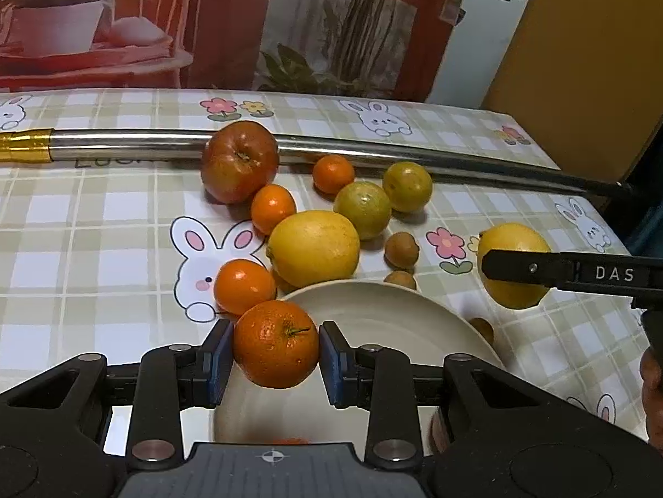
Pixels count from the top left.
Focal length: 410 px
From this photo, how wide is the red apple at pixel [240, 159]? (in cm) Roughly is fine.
7 cm.
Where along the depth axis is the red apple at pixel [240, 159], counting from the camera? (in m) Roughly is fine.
0.30 m.
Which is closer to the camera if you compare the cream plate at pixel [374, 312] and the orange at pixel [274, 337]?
The orange.
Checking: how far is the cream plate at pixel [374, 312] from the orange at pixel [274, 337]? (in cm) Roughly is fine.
15 cm.
